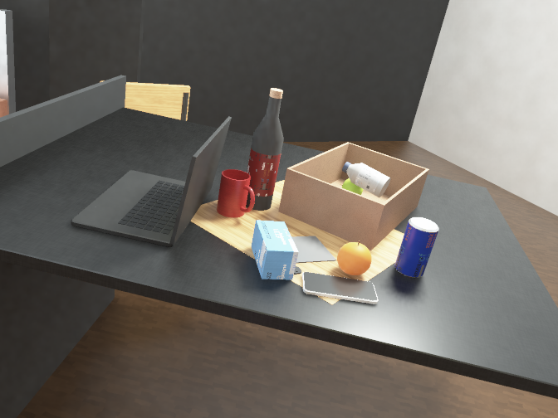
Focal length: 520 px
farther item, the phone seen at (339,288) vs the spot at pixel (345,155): the spot at pixel (345,155)
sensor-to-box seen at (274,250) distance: 100 cm
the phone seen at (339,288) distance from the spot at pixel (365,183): 44 cm
